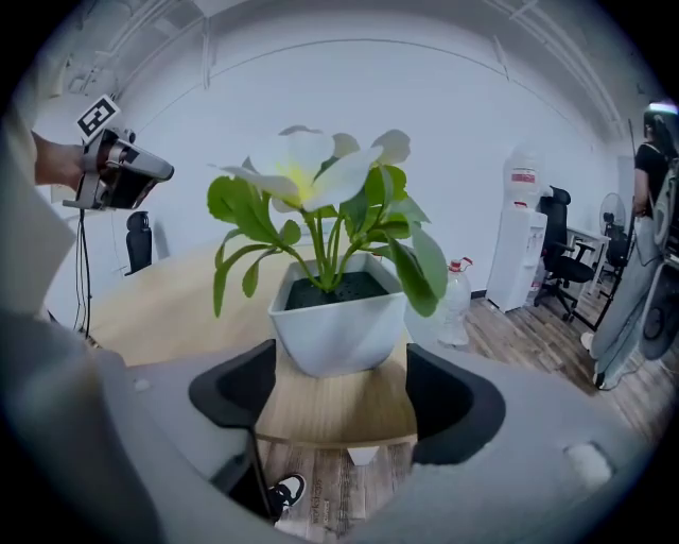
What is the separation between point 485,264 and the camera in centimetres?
108.6

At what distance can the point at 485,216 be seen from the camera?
0.940 m

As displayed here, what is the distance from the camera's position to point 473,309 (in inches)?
43.44

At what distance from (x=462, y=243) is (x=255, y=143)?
1614mm

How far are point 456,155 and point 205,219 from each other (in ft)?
6.182

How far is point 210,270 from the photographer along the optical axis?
331mm

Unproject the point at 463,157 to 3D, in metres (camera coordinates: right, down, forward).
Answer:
(0.848, -0.765, 0.798)

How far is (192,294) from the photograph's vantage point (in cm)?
21.9

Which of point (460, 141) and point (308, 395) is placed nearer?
point (308, 395)

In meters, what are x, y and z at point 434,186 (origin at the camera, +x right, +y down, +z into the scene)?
(0.628, -0.548, 0.894)

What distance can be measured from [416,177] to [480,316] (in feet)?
3.819

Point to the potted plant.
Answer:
[337,317]

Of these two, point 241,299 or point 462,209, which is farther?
point 462,209

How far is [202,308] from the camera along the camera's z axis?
181 millimetres

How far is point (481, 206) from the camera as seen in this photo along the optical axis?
916 mm

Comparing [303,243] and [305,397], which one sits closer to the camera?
[305,397]

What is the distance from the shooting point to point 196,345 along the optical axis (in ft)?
0.393

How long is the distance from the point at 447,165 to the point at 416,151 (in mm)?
236
